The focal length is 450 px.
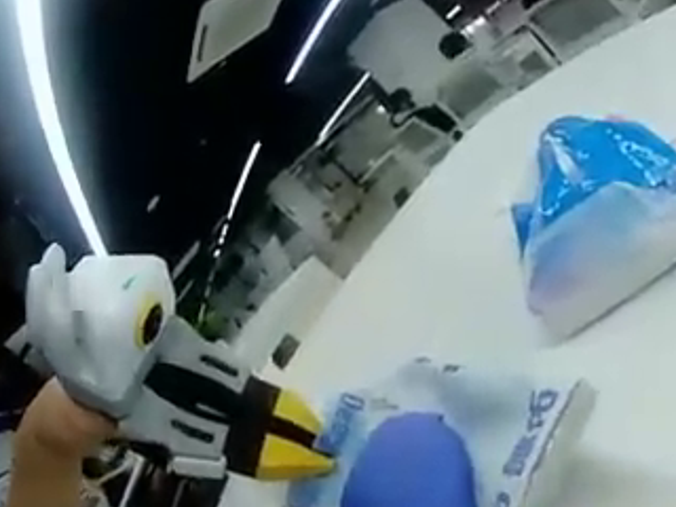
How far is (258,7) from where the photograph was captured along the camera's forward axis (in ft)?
10.497

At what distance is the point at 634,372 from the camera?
0.135 metres

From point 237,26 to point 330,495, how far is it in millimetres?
3681

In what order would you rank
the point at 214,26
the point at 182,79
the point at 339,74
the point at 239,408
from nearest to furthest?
the point at 239,408 < the point at 214,26 < the point at 182,79 < the point at 339,74

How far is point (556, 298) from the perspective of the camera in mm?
179

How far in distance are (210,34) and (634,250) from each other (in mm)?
3496

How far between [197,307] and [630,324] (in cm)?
551.2

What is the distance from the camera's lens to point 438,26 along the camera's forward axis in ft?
13.645

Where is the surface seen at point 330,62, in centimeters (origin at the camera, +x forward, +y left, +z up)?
(458.9, 23.0, 205.0)

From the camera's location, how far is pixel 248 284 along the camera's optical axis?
5.436 metres

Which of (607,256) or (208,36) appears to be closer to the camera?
(607,256)

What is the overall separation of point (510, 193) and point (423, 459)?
0.317 meters

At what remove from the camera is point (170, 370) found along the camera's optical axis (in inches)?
9.97

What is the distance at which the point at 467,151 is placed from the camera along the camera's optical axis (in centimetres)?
80.6

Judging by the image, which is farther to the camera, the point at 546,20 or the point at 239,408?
the point at 546,20

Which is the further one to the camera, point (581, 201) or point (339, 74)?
point (339, 74)

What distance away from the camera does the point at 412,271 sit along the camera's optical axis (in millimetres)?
489

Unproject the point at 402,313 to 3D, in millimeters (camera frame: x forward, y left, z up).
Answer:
(413, -60, -56)

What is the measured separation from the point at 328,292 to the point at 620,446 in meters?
2.074

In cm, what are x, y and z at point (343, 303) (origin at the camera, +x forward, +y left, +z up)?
(68.2, -0.8, -7.4)

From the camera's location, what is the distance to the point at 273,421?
25.1 cm

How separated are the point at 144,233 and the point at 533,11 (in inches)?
178.36

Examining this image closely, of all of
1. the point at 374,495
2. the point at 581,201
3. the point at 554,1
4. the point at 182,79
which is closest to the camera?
the point at 581,201
